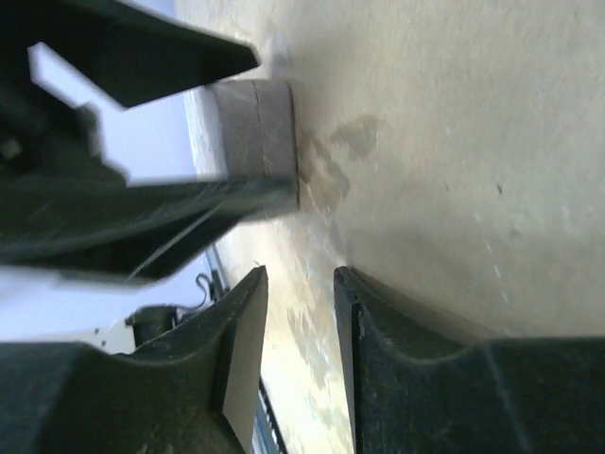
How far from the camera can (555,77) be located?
60 millimetres

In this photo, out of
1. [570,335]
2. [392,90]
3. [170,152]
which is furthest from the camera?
[170,152]

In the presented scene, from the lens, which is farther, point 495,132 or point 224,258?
point 224,258

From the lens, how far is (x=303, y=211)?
0.184m

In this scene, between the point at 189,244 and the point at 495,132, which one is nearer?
the point at 495,132

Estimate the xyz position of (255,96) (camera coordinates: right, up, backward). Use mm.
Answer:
(-23, 59, -161)

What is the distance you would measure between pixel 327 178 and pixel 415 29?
0.071 m

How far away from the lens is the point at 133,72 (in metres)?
0.170

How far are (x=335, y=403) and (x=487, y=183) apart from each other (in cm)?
15.6

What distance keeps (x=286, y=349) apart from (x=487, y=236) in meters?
0.220

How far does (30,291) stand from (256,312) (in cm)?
80.6

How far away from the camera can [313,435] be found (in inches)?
9.75

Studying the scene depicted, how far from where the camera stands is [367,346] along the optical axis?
9.0 cm

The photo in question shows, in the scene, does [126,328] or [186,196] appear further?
[126,328]

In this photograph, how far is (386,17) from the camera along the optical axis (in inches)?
3.80

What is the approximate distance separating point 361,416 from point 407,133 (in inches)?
2.98

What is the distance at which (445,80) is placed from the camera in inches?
3.22

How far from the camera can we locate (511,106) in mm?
68

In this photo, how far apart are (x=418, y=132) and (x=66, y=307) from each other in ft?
2.872

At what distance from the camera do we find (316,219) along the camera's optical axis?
0.561ft

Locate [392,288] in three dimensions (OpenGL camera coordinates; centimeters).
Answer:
(2.7, -1.8, -11.9)

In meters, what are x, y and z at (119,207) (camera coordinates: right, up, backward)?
(-0.061, 0.008, -0.119)

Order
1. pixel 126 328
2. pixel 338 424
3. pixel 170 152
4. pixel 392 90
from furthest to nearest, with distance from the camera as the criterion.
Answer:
pixel 170 152
pixel 126 328
pixel 338 424
pixel 392 90
